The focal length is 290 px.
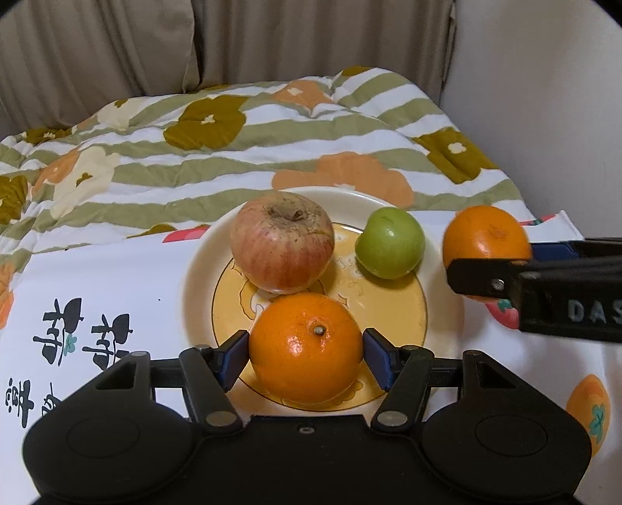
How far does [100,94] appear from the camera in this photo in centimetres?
84.1

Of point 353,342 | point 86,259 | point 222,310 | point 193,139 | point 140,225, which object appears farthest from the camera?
point 193,139

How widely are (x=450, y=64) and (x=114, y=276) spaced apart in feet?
4.532

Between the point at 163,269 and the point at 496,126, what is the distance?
110.9cm

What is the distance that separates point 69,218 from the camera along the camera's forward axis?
21.55 inches

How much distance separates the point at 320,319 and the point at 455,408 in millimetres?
82

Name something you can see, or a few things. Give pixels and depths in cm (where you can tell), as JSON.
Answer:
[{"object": "small green fruit", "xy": [390, 242], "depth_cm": 19.7}, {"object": "red-yellow apple", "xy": [281, 241], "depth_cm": 17.1}, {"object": "orange", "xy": [305, 345], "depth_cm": 12.8}, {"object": "white cloth", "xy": [116, 280], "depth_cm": 23.1}, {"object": "wall", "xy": [544, 97]}, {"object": "floral striped quilt", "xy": [271, 155], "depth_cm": 63.9}]

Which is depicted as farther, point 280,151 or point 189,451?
point 280,151

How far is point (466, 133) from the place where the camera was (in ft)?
3.193

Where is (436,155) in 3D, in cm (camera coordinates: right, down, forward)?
(34.3, -30.1, 66.7)

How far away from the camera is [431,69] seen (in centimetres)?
96.0

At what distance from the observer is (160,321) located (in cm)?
20.9

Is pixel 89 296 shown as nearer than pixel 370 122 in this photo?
Yes

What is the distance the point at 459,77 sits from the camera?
89.0 cm

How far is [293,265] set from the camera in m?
0.175

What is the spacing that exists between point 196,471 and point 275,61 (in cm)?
127.9

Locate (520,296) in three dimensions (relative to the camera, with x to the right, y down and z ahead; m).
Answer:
(0.070, 0.009, 0.076)

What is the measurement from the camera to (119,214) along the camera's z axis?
55.5 cm
